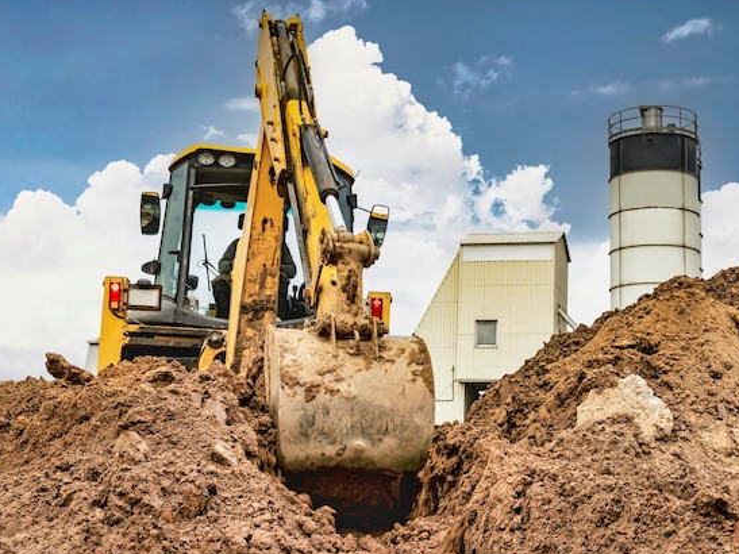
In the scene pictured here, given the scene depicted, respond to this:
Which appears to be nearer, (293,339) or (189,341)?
(293,339)

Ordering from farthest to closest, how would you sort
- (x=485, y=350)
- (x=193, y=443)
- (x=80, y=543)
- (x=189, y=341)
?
(x=485, y=350) → (x=189, y=341) → (x=193, y=443) → (x=80, y=543)

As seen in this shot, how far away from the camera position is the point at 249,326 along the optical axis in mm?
6818

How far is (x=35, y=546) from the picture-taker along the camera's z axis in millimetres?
3964

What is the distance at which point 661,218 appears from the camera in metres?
22.1

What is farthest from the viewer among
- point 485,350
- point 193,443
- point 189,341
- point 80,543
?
point 485,350

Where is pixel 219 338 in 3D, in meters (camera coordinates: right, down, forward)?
(-1.08, 0.44, 7.24)

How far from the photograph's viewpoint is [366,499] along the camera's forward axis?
5310 mm

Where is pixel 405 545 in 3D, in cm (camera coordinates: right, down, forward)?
(17, 128, 479)

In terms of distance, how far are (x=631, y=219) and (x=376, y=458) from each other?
718 inches

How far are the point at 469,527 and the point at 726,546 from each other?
1112 millimetres

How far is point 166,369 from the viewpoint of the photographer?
5329mm

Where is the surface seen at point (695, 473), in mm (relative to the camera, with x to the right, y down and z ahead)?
(1577, 952, 4888)

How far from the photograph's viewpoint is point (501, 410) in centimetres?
650

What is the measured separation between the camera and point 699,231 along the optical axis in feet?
73.8

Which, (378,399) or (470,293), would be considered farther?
(470,293)

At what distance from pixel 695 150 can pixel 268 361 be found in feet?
64.6

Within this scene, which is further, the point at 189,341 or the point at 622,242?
the point at 622,242

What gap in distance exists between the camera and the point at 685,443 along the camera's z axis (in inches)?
206

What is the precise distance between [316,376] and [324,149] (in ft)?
5.87

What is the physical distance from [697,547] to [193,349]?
4.82 m

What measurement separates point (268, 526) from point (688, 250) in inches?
765

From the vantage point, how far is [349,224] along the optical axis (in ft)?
27.6
